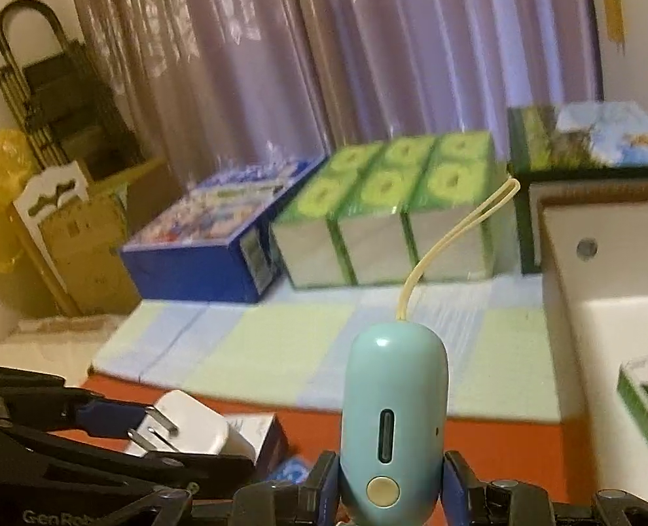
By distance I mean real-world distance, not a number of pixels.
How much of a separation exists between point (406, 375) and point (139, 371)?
50.1 centimetres

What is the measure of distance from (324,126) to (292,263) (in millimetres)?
1131

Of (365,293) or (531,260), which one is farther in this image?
(365,293)

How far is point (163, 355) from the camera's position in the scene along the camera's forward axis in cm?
56.4

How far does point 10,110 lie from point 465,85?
1.62 m

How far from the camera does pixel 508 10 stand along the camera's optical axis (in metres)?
1.20

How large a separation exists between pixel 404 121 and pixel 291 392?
1272mm

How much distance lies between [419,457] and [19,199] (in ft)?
5.31

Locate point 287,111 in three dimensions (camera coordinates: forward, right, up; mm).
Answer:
(1670, -138, 534)

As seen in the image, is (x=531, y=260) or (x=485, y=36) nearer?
(x=531, y=260)

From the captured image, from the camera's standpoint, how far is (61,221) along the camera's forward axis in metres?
1.31

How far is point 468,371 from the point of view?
1.312 feet

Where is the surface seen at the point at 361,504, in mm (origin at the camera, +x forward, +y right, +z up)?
(116, 9, -62)

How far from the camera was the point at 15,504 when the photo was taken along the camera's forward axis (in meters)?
0.10

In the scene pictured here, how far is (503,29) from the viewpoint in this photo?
1.24 meters

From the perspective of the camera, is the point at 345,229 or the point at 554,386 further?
the point at 345,229

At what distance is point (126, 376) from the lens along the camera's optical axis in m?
0.55

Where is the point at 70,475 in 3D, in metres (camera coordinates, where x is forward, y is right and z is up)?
(0.113, -0.072, -0.054)

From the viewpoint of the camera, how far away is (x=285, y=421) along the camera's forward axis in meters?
0.42

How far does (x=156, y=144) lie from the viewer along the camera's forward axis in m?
1.95

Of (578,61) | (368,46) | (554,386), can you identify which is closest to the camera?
(554,386)

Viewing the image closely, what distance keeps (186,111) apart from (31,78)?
2.223 feet

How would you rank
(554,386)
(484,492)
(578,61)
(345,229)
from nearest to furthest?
(484,492)
(554,386)
(345,229)
(578,61)
